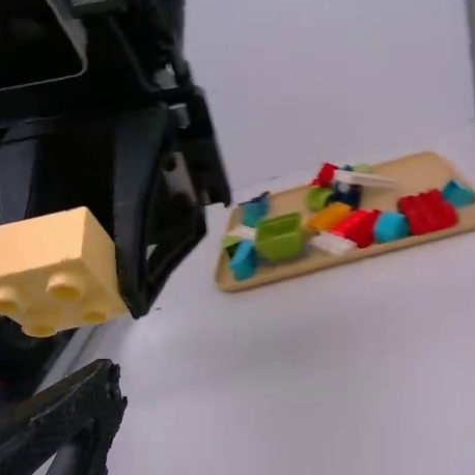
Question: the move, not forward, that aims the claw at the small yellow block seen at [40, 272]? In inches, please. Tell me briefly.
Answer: The move is 2.6 inches left and 0.8 inches up.

